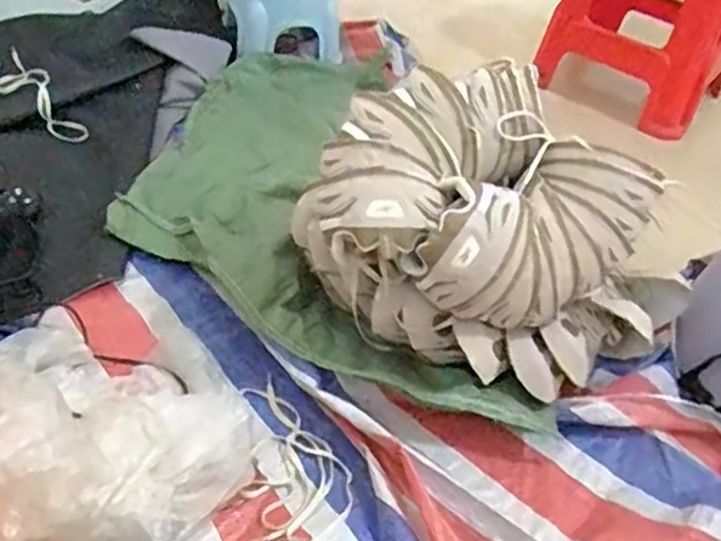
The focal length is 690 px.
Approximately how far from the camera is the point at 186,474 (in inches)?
28.78

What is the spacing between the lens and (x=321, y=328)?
0.94 metres

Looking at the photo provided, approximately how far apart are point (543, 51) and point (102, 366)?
1.18 metres

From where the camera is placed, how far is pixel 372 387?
0.91 m

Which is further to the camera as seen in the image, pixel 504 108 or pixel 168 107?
pixel 168 107

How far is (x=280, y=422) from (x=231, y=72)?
79.7cm

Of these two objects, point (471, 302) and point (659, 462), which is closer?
point (471, 302)

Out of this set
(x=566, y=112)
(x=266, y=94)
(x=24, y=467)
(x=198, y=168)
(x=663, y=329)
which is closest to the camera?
(x=24, y=467)

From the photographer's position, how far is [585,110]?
1.58 meters

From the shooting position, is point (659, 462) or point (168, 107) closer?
point (659, 462)

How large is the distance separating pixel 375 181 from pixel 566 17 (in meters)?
0.98

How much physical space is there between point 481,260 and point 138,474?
1.343 ft

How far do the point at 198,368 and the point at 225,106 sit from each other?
0.61 metres

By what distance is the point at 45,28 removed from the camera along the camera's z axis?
1455 millimetres

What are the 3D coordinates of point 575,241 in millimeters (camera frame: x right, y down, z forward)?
(260, -34, 830)

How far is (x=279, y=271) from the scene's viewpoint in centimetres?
94.0

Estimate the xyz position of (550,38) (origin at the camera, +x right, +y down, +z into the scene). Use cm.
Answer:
(42.6, -52.2, 154.7)

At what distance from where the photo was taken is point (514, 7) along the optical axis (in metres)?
1.90

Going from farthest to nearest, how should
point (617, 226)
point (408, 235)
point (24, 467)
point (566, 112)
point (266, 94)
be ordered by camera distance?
point (566, 112) > point (266, 94) > point (617, 226) > point (408, 235) > point (24, 467)

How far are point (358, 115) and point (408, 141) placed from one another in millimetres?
68

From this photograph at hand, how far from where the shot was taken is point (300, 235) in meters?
0.96

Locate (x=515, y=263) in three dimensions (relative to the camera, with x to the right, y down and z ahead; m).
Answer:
(0.171, -0.007, 0.760)

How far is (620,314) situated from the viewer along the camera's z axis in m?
0.85
